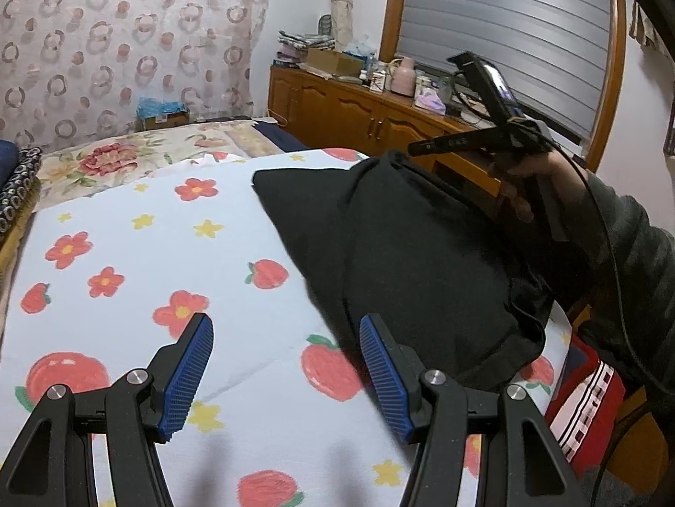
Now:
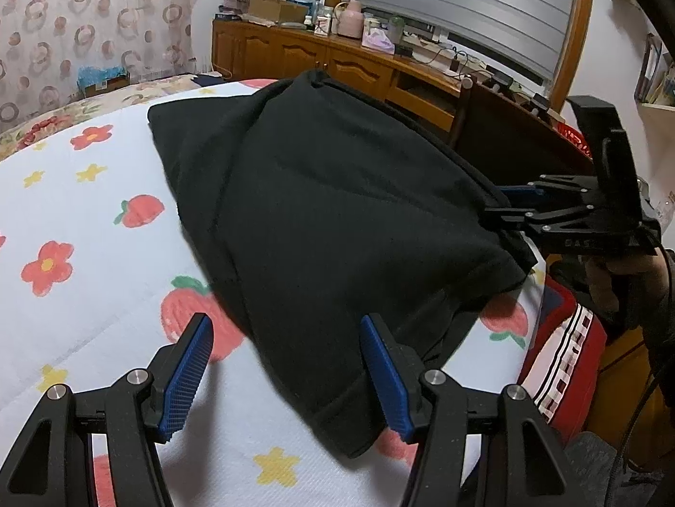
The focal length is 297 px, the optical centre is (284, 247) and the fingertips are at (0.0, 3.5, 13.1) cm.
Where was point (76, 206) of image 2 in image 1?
[201, 260]
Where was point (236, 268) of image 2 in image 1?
[354, 330]
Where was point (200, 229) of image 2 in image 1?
[327, 297]
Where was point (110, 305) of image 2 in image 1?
[255, 355]
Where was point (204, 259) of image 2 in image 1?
[331, 322]
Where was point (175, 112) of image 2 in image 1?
[280, 181]
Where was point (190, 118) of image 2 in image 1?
[296, 189]
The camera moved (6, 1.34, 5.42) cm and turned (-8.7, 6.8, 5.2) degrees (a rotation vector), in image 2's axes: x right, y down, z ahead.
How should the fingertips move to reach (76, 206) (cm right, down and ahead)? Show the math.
In image 1: (201, 260)
Lens distortion: too large to triangulate
Estimated depth ≈ 19.1 cm
Right of the camera ≈ -16.4 cm
Down from the camera ≈ -3.3 cm
Offset = (right, down, depth) - fingertips = (-16.4, -3.3, 19.1) - (0.0, 3.5, 13.1) = (-16.4, -6.8, 6.0) cm
Between the fingers? no
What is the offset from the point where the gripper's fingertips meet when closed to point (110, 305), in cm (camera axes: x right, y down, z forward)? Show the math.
In image 1: (255, 355)
Lens distortion: too large to triangulate
Estimated depth ≈ 14.3 cm
Right of the camera ≈ -9.7 cm
Down from the camera ≈ 3.3 cm
Offset = (right, down, depth) - fingertips = (-9.7, 3.3, 14.3) - (0.0, 3.5, 13.1) = (-9.7, -0.2, 1.2) cm
Between the fingers? no
